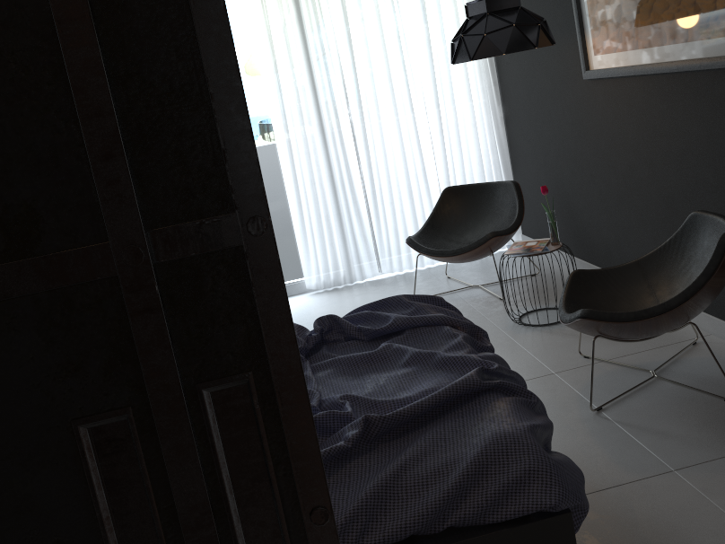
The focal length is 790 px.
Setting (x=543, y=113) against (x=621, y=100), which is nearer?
(x=621, y=100)

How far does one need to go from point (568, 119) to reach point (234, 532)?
4698 millimetres

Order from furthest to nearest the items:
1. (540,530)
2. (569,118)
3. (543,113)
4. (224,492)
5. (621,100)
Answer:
(543,113), (569,118), (621,100), (540,530), (224,492)

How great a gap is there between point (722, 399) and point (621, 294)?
704mm

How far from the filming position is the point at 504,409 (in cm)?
244

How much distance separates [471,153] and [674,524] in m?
4.21

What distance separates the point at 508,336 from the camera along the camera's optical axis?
4.59m

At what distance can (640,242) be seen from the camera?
4595 mm

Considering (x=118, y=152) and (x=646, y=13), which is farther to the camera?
(x=646, y=13)

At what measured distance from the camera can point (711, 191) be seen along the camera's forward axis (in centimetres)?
377

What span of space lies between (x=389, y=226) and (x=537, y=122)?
1.47 meters

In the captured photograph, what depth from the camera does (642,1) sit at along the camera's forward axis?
394cm

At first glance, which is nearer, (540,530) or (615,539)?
(540,530)

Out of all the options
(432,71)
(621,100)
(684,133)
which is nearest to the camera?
(684,133)

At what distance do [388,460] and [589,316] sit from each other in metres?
1.38

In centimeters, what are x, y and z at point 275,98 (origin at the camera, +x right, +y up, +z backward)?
(-68, 135, -608)

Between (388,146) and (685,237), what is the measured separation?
296cm

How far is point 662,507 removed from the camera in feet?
8.88

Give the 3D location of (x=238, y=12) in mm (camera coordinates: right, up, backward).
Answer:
(-955, 1995, -5988)

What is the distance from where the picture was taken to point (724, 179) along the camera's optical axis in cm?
364

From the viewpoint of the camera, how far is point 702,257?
12.0ft

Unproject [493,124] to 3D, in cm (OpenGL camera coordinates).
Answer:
(106, 120, -639)

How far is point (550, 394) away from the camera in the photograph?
373 cm
